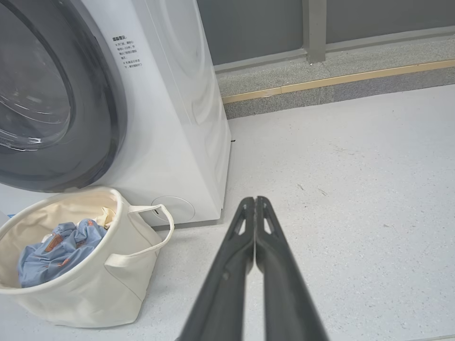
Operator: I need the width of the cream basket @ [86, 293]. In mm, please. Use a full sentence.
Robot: The cream basket @ [86, 293] has a width of 347 mm.
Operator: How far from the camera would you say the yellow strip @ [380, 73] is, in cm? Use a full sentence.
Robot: Along the camera's viewing axis, the yellow strip @ [380, 73] is 102 cm out.
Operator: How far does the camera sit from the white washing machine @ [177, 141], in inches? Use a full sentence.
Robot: The z-distance from the camera to the white washing machine @ [177, 141] is 19 in.
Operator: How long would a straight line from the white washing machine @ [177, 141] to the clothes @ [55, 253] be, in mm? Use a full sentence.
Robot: The 3D distance between the white washing machine @ [177, 141] and the clothes @ [55, 253] comes to 309 mm.
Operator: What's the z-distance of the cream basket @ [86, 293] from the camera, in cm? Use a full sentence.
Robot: Seen from the camera, the cream basket @ [86, 293] lies at a depth of 39 cm.
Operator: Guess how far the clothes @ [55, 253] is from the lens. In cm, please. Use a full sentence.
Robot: In camera coordinates, the clothes @ [55, 253] has a depth of 43 cm.
